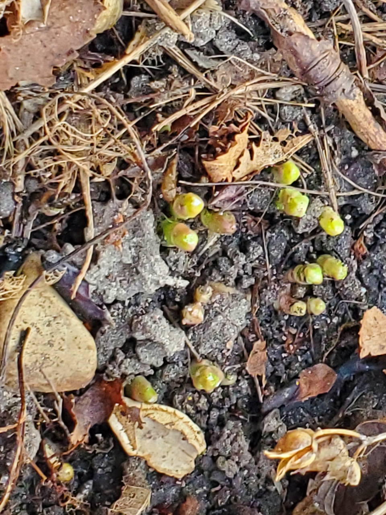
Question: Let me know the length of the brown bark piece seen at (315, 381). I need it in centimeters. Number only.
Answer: 1.4

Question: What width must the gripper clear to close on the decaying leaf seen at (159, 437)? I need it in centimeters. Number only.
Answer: 1.9

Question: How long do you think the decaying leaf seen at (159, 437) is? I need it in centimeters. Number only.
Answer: 2.9

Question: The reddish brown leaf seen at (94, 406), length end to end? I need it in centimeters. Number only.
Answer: 2.4

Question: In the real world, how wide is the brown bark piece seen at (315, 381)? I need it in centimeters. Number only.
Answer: 1.0

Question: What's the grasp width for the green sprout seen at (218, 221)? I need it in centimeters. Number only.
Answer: 0.7

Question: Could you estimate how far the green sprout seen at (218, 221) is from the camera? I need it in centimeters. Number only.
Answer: 23.8

